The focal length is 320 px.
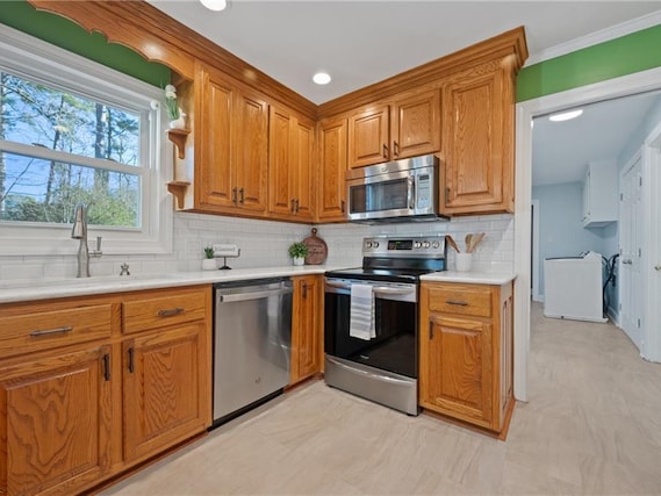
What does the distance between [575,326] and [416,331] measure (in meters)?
3.70

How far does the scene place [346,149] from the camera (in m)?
2.86

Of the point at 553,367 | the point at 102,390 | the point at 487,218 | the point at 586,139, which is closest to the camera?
the point at 102,390

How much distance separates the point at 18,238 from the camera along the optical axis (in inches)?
65.6

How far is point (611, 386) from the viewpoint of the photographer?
2.49 meters

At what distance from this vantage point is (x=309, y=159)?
3.02 metres

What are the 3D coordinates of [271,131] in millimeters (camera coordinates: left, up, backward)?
(491, 967, -2640)

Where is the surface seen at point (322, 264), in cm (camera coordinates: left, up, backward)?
(8, -17, -328)

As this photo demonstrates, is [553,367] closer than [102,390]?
No

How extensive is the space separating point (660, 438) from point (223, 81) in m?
3.55

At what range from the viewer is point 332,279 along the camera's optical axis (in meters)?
2.46

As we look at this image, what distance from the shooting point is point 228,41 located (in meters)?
2.12

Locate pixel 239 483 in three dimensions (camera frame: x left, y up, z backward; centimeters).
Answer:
(42, -111, -149)

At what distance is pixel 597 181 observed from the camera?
479 cm

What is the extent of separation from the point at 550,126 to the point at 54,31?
446cm

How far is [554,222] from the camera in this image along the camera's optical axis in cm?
626

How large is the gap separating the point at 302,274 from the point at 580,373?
2591 mm

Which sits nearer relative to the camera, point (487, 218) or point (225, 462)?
point (225, 462)

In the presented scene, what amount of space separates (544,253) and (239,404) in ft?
21.7

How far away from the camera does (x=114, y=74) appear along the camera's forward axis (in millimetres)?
2018

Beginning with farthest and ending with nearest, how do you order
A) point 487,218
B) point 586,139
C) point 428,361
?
point 586,139 > point 487,218 > point 428,361

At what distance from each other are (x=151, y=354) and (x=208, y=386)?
42cm

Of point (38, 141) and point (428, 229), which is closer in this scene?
point (38, 141)
